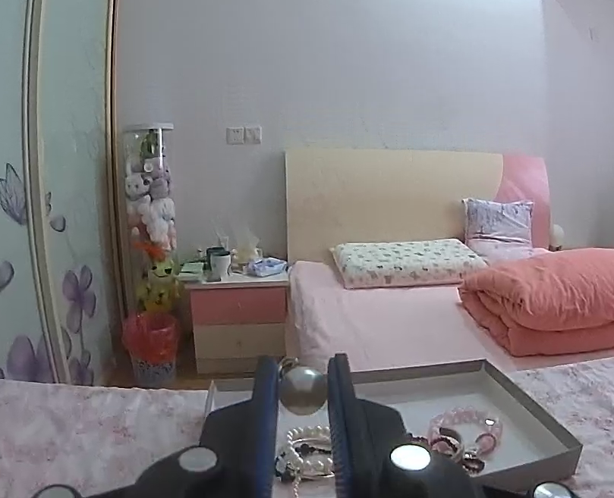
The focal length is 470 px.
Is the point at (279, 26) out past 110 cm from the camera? Yes.
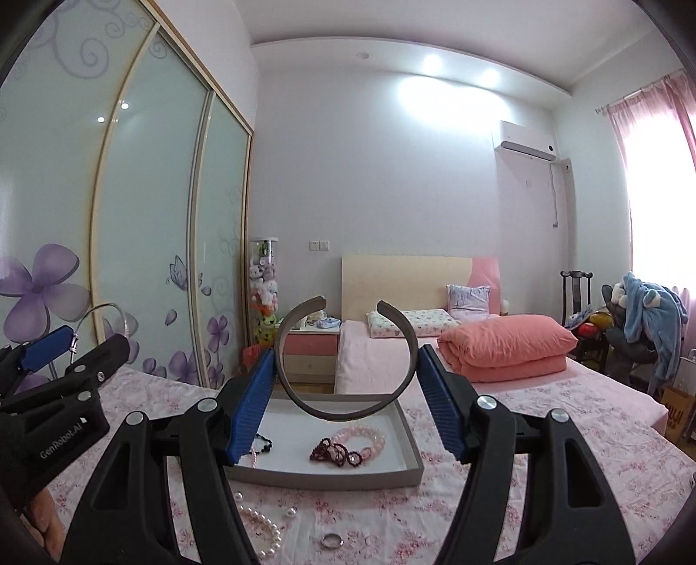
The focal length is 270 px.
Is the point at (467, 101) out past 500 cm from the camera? No.
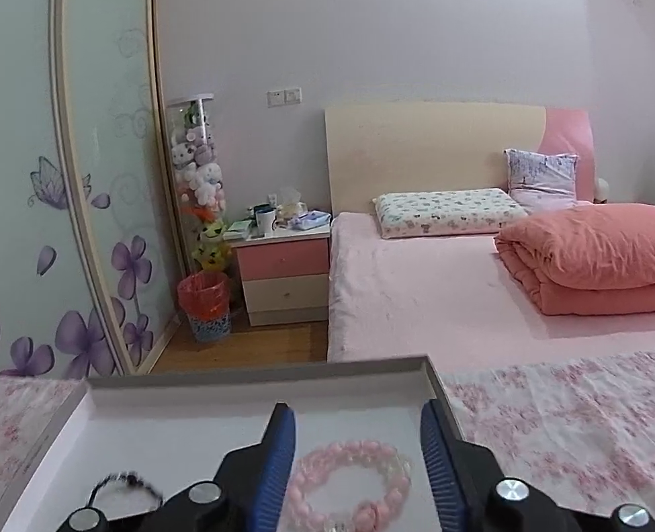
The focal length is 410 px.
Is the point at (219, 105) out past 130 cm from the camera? Yes.
